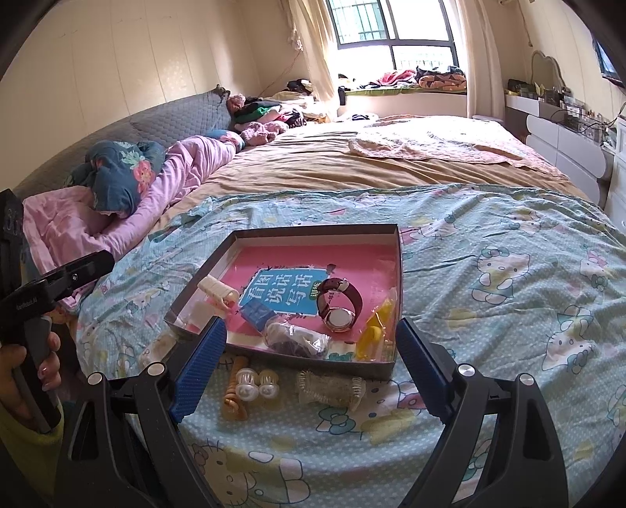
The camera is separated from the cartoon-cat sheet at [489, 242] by 30.5 cm.
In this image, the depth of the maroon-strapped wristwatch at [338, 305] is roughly 29.7 cm.
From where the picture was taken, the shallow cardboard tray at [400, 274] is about 27.3 cm away.
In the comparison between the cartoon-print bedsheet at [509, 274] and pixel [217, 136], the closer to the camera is the cartoon-print bedsheet at [509, 274].
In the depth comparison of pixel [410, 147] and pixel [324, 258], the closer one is pixel [324, 258].
